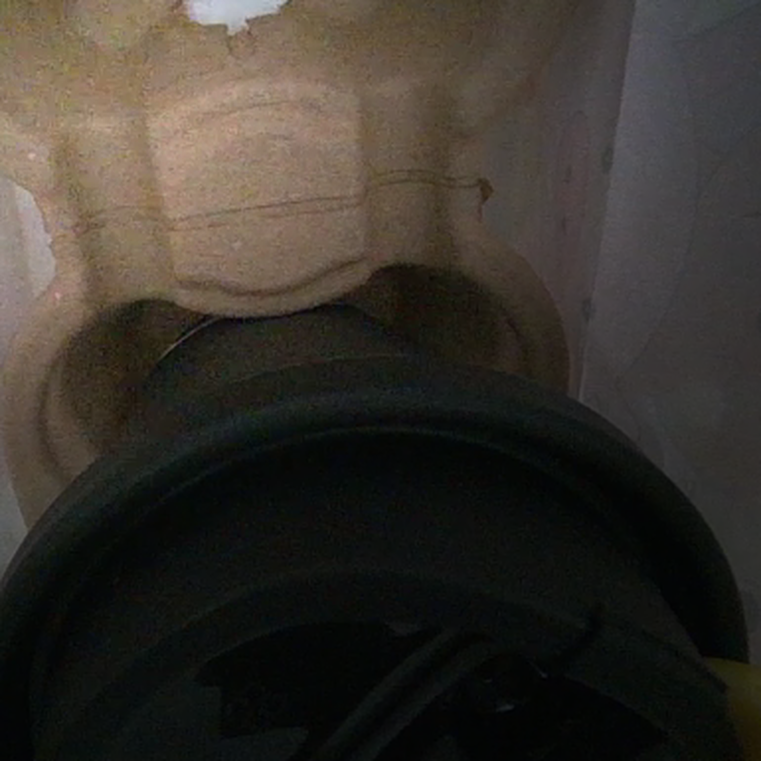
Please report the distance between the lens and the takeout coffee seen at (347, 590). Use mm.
Depth: 69 millimeters.
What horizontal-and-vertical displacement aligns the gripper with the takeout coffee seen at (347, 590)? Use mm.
Jog 5 millimeters right and 28 millimeters up.
